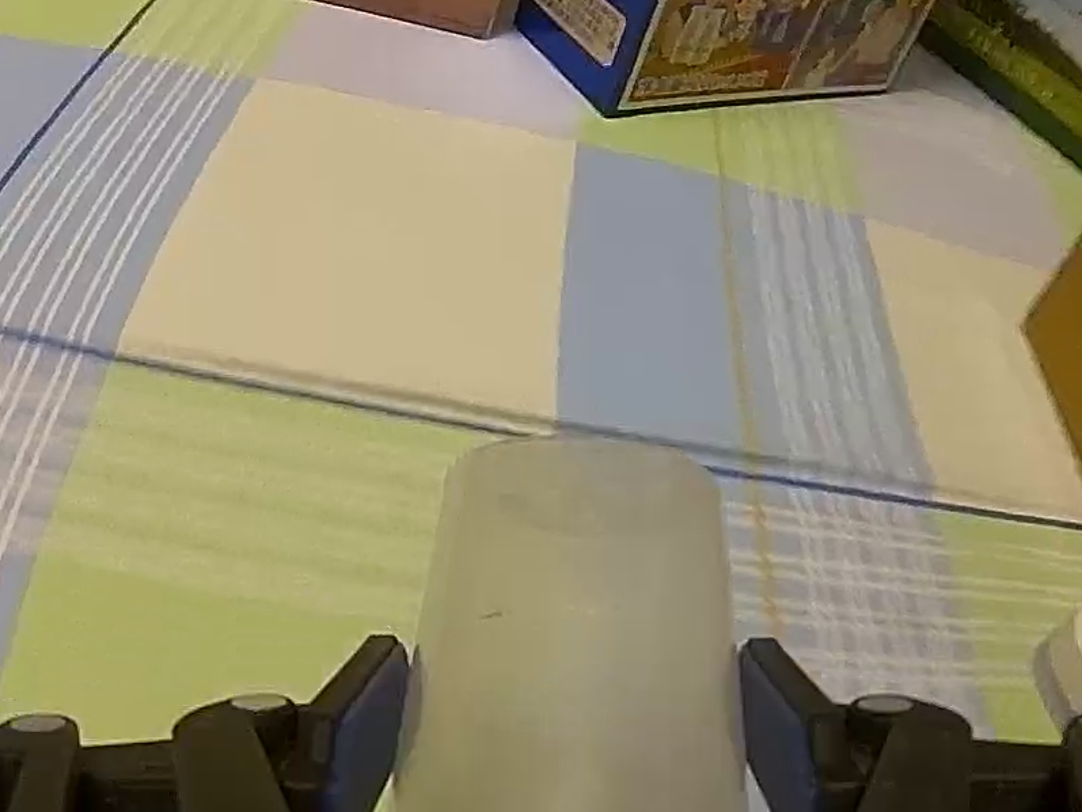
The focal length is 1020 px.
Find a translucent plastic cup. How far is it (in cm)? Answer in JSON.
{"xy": [570, 763], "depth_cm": 11.9}
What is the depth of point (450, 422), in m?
0.322
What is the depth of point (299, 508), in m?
0.285
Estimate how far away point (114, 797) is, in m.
0.089
